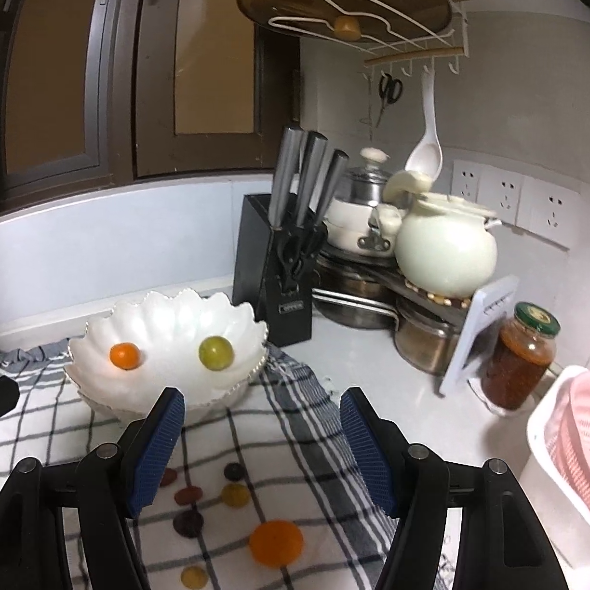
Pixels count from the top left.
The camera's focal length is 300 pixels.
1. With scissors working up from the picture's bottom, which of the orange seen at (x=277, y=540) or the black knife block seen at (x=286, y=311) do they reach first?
the orange
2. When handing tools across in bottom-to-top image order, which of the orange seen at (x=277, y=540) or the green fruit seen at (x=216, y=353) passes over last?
the green fruit
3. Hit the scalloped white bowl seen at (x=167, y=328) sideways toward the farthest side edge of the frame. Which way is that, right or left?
right
